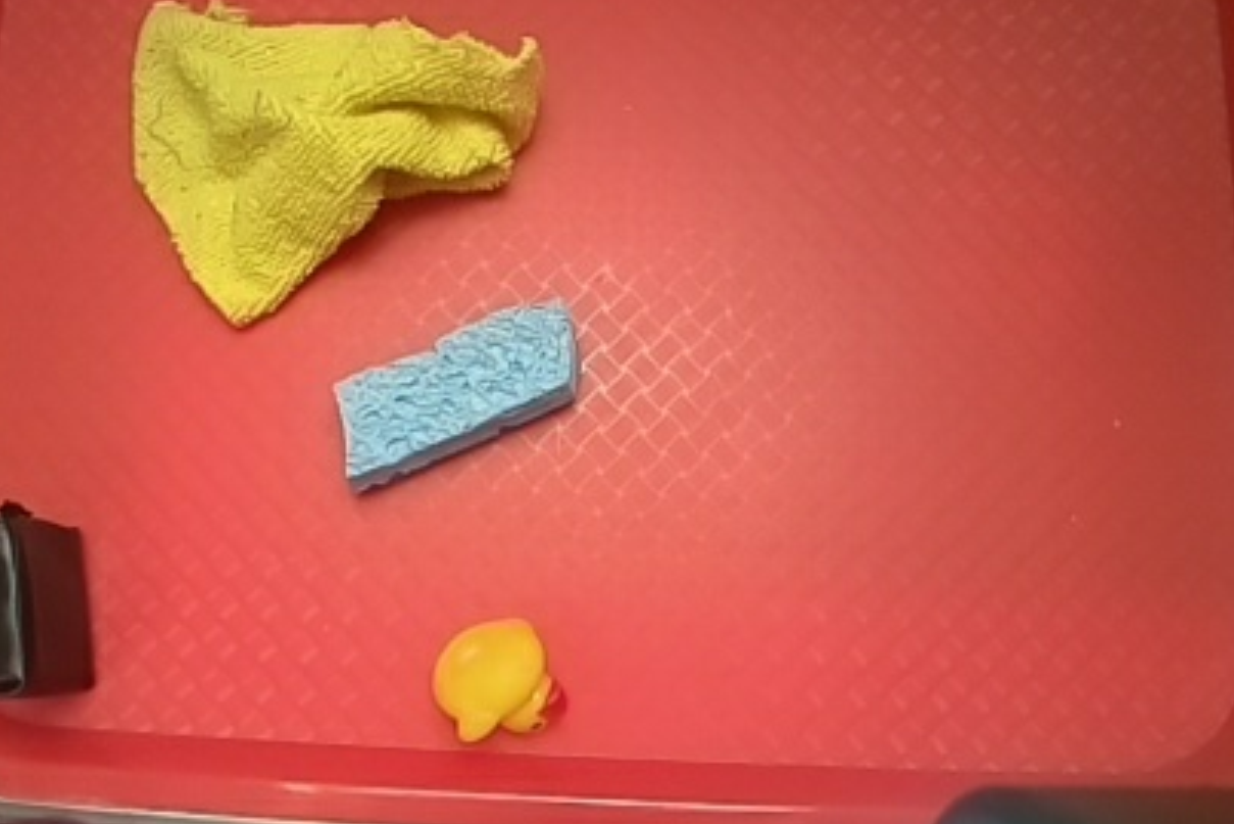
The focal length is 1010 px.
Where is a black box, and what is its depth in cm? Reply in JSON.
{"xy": [16, 598], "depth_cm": 29.3}
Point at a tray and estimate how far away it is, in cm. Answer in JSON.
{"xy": [944, 387], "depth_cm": 31.6}
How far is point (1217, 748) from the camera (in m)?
0.30
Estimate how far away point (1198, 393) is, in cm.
31.6
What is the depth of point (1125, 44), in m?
0.33
